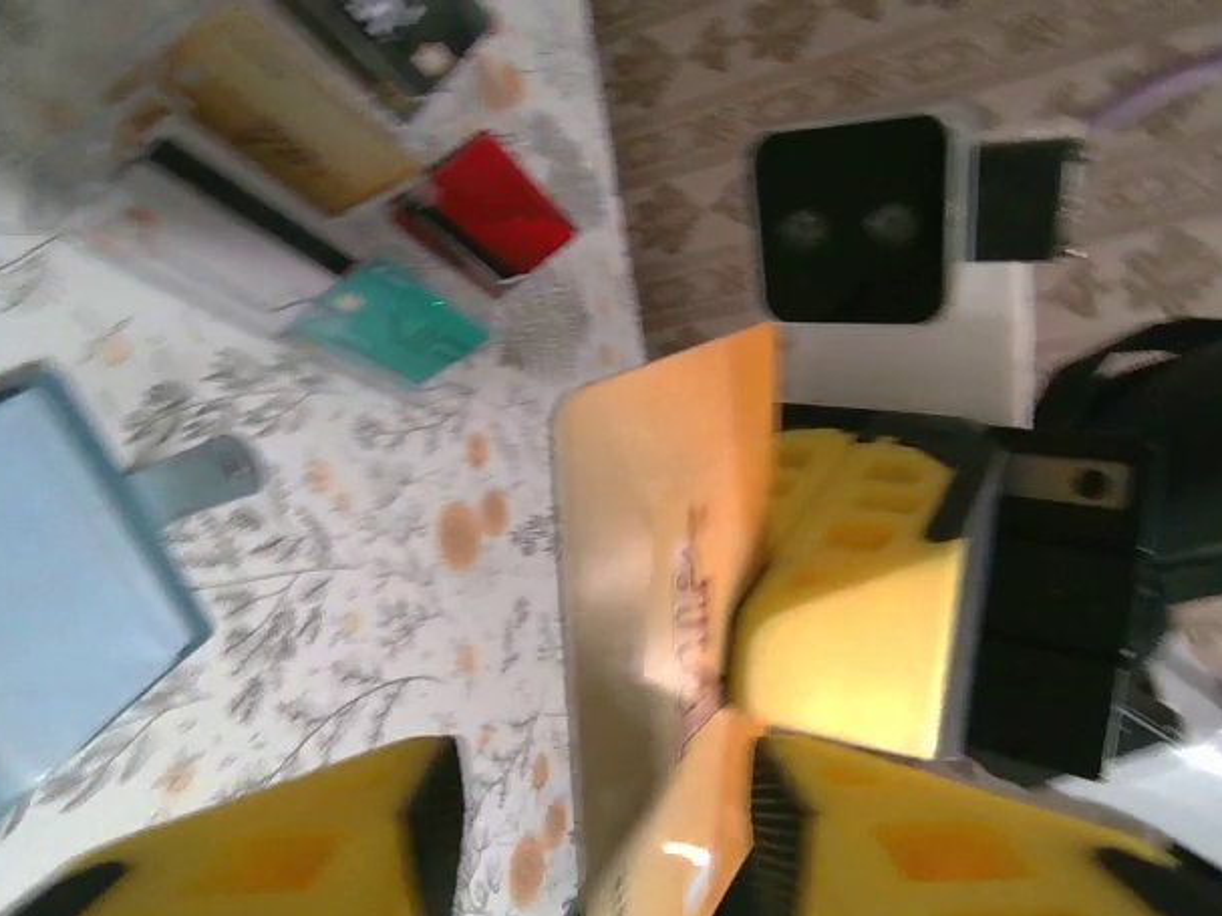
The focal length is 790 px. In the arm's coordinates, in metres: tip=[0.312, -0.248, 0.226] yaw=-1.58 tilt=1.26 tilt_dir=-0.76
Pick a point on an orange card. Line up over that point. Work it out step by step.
Orange card: pixel (657, 584)
Where the gripper would land: (607, 771)
Error right in the image: about -0.007 m (measured in the arm's xy plane; from this camera angle, the point appears right of the landing spot)
Error up in the image: about 0.020 m
Image right, in the arm's axes = (cos(yaw), sin(yaw)) = (cos(-1.58), sin(-1.58)) = (-0.009, -1.000)
Image up, in the arm's axes = (-sin(yaw), cos(yaw)) = (1.000, -0.009)
Move = error right * image right + error up * image up = -0.007 * (-0.009, -1.000) + 0.020 * (1.000, -0.009) = (0.020, 0.007) m
Target = tip + move = (0.312, -0.248) + (0.020, 0.007) = (0.332, -0.241) m
Length of the move = sqrt(0.020^2 + 0.007^2) = 0.021 m
Lined up to begin with (within 0.02 m)? 0.021 >= 0.02, so no
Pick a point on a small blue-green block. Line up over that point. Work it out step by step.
Small blue-green block: pixel (389, 323)
Where the gripper would land: (607, 771)
Error right in the image: about 0.149 m (measured in the arm's xy plane; from this camera angle, the point appears left of the landing spot)
Error up in the image: about 0.181 m
Image right, in the arm's axes = (cos(yaw), sin(yaw)) = (cos(-1.58), sin(-1.58)) = (-0.009, -1.000)
Image up, in the arm's axes = (-sin(yaw), cos(yaw)) = (1.000, -0.009)
Move = error right * image right + error up * image up = 0.149 * (-0.009, -1.000) + 0.181 * (1.000, -0.009) = (0.180, -0.151) m
Target = tip + move = (0.312, -0.248) + (0.180, -0.151) = (0.492, -0.399) m
Length of the move = sqrt(0.180^2 + (-0.151)^2) = 0.235 m
Lined up to begin with (within 0.02 m)? 0.235 >= 0.02, so no
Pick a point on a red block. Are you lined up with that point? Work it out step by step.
Red block: pixel (498, 200)
Where the gripper would land: (607, 771)
Error right in the image: about 0.152 m (measured in the arm's xy plane; from this camera angle, the point appears left of the landing spot)
Error up in the image: about 0.230 m
Image right, in the arm's axes = (cos(yaw), sin(yaw)) = (cos(-1.58), sin(-1.58)) = (-0.009, -1.000)
Image up, in the arm's axes = (-sin(yaw), cos(yaw)) = (1.000, -0.009)
Move = error right * image right + error up * image up = 0.152 * (-0.009, -1.000) + 0.230 * (1.000, -0.009) = (0.229, -0.154) m
Target = tip + move = (0.312, -0.248) + (0.229, -0.154) = (0.541, -0.402) m
Length of the move = sqrt(0.229^2 + (-0.154)^2) = 0.276 m
Lined up (within 0.02 m)? 0.276 >= 0.02, so no
